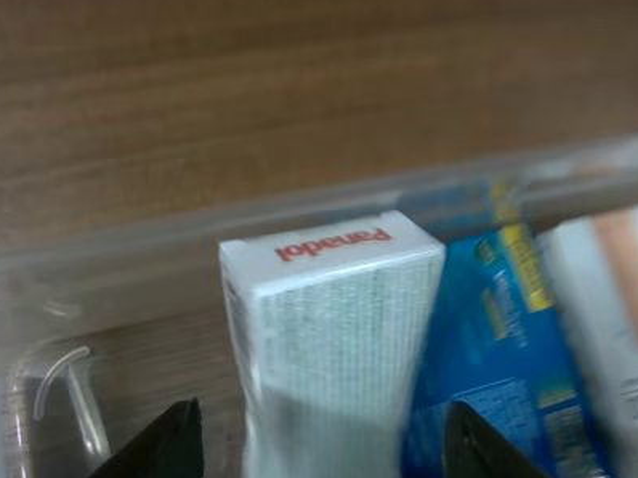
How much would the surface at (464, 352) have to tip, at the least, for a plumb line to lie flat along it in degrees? About 85 deg.
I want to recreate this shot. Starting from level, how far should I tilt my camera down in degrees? About 75 deg.
